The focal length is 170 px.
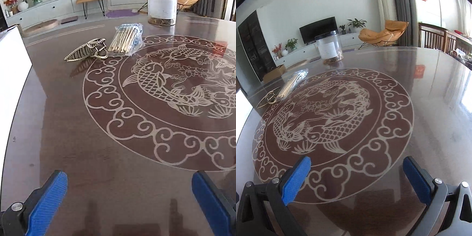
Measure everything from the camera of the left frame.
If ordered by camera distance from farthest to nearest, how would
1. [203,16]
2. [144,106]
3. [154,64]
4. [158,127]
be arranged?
[203,16], [154,64], [144,106], [158,127]

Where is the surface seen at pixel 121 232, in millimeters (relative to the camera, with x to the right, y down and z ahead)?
(1, 97, 119)

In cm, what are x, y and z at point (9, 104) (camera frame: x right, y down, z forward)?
(-16.1, -2.2, 21.0)

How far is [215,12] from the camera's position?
6.017 feet

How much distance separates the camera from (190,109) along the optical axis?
199 millimetres

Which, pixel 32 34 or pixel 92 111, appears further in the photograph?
pixel 32 34

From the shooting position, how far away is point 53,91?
24.4 cm

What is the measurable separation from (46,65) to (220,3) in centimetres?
264.2

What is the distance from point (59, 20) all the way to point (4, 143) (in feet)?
9.058

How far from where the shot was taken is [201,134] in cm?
17.3

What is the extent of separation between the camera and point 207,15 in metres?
1.963

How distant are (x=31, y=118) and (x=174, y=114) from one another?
19.2 cm

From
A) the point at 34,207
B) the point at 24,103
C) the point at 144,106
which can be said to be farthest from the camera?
the point at 24,103

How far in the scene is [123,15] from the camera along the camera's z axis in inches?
78.55

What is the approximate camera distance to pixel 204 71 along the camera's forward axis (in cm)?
25.2

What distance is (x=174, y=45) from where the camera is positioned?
31.5 centimetres

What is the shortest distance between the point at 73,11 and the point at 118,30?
8.243 feet

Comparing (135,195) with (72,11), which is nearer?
(135,195)

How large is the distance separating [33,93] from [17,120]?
5.7 centimetres

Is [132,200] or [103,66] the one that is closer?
[132,200]

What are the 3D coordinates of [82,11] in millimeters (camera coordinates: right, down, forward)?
(-577, -1695, 2223)

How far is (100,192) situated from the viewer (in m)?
0.143

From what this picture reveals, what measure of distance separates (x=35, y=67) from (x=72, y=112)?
176mm
